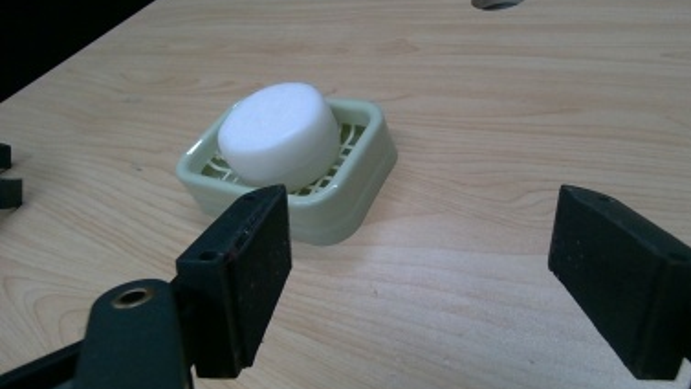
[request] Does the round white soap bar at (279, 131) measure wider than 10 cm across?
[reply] No.
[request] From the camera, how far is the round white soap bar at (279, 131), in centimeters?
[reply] Approx. 20.7 cm.
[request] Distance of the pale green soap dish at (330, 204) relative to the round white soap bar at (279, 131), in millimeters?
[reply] Approx. 48 mm.
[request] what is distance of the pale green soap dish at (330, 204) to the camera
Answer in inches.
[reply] Approx. 7.8 in.
